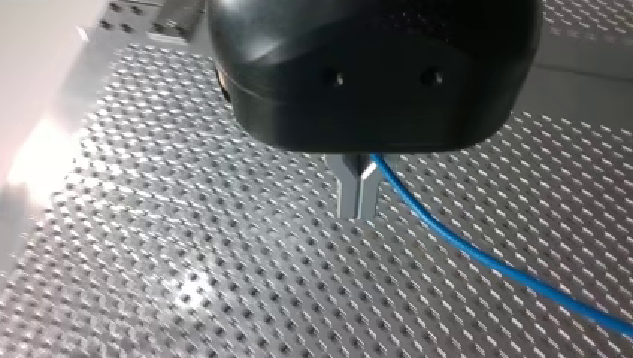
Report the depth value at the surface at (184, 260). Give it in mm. 436 millimetres
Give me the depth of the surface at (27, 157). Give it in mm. 493 millimetres
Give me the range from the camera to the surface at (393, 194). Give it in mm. 454 millimetres
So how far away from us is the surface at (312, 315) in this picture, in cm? 40.8 centimetres
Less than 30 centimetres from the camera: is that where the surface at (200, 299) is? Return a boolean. false
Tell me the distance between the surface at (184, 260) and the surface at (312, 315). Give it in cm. 13.5 centimetres
